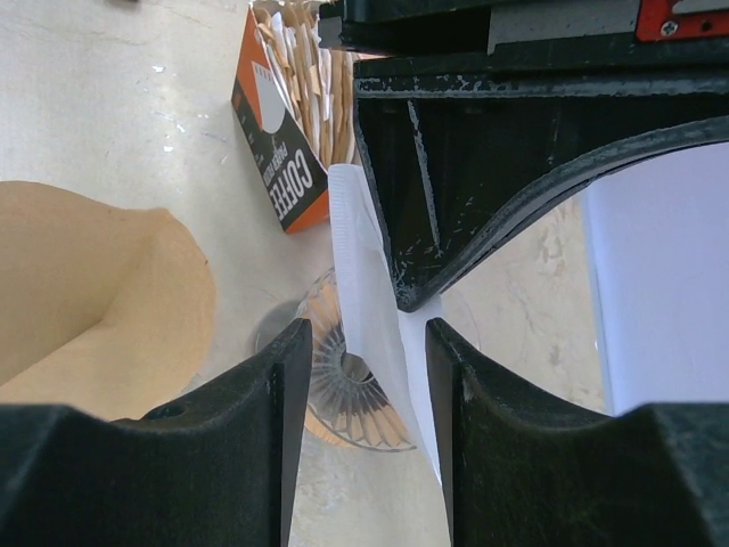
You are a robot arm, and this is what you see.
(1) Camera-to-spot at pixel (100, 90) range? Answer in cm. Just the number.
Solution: 36.4
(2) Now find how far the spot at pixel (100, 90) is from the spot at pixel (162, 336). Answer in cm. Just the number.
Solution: 28.3
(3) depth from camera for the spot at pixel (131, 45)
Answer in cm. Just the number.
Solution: 37.7
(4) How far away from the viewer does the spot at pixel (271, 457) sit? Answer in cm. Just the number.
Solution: 8.8
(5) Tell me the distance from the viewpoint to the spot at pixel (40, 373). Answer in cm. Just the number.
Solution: 18.2
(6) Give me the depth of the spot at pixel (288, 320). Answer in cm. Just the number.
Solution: 40.3
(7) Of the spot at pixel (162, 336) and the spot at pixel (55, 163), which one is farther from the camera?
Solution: spot at pixel (55, 163)
